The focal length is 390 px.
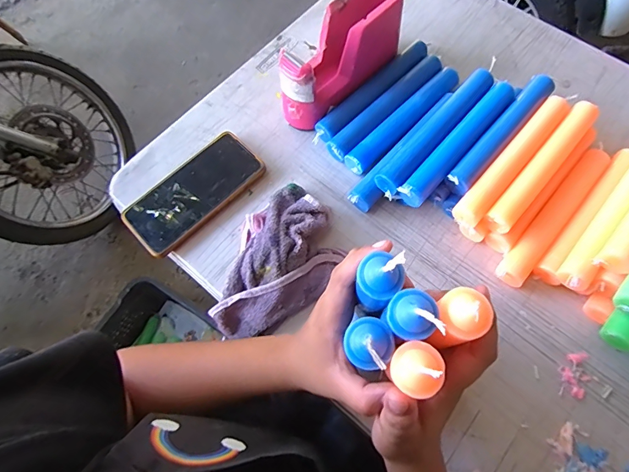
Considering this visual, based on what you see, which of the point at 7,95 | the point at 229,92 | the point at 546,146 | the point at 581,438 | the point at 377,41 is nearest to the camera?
the point at 581,438

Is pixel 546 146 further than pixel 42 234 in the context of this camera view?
No

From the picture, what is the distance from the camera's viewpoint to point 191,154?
487mm

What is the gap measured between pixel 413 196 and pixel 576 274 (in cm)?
17.1

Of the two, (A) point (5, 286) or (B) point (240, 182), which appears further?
(A) point (5, 286)

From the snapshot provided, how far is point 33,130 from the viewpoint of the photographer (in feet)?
3.438

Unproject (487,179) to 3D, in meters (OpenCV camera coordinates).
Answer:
(0.186, -0.061, 0.411)

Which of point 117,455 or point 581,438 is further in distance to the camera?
point 581,438

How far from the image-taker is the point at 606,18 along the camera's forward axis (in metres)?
1.038

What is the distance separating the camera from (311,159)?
0.485m

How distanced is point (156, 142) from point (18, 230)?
31.83 inches

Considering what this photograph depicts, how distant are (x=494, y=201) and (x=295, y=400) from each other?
0.355 m

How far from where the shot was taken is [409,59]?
510mm

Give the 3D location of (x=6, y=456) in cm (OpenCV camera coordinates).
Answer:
(-14.4, 10.3, 18.9)

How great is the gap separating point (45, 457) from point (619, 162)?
22.56 inches

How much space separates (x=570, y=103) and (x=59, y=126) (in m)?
1.208

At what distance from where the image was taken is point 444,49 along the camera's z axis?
0.542m

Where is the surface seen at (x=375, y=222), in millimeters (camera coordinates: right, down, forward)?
(72, -16, 448)

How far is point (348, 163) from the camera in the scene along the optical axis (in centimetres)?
46.1

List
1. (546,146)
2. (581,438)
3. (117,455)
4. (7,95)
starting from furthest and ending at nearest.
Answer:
(7,95) > (546,146) > (581,438) > (117,455)

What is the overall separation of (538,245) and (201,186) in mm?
384

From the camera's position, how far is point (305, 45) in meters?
0.560

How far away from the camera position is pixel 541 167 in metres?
0.413
